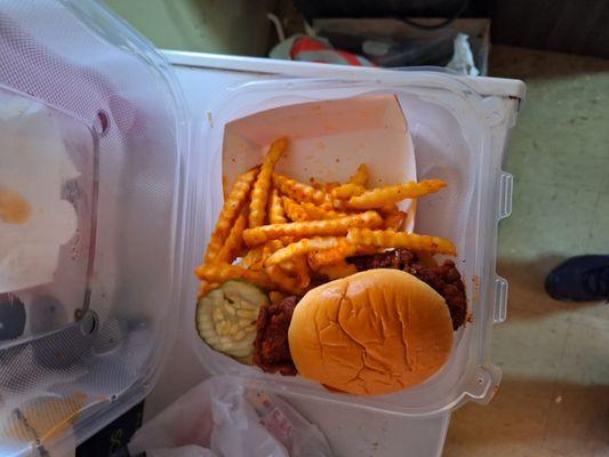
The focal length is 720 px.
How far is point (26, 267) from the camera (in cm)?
41.1
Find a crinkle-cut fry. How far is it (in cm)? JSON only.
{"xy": [312, 227], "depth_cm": 45.8}
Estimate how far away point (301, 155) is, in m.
0.521
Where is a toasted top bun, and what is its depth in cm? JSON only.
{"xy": [370, 333], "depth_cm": 42.2}
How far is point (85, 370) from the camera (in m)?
0.454
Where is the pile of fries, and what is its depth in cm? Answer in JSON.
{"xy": [306, 227], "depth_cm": 45.9}
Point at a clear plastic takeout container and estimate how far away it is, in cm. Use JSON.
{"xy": [442, 213], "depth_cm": 47.8}
